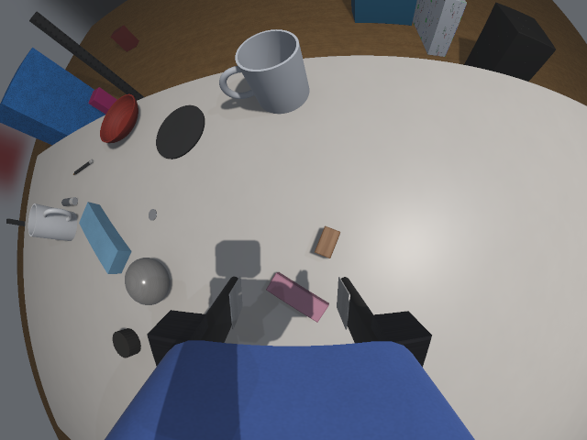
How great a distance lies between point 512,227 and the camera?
0.761ft

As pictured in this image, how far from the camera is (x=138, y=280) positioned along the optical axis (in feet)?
0.820

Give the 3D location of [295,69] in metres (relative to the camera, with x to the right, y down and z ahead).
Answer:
(0.003, -0.175, 0.241)

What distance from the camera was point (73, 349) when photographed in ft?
1.134

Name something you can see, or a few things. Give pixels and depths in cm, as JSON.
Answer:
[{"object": "block", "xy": [297, 297], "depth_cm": 25.9}, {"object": "coaster", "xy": [180, 132], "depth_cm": 34.0}, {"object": "coin", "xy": [152, 214], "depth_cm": 33.0}, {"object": "ball", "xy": [147, 281], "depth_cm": 25.5}, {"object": "mug", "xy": [274, 82], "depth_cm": 24.5}, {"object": "cap", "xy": [127, 343], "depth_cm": 28.3}]

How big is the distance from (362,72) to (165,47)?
7.917 ft

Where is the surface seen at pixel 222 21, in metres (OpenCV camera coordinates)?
(-0.640, -1.788, 1.572)

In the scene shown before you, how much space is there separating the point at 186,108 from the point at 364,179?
12.08 inches

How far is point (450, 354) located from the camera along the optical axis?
8.96 inches

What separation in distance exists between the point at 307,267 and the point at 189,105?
12.61 inches

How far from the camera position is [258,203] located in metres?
0.301

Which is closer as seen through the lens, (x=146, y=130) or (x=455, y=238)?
(x=455, y=238)

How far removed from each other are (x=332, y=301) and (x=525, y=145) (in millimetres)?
384

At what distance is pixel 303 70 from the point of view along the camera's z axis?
0.258 meters

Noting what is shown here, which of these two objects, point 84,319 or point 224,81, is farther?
point 84,319

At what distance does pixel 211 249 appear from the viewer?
1.000ft

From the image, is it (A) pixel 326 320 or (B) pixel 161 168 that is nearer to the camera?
(A) pixel 326 320

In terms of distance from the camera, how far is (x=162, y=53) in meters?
1.657
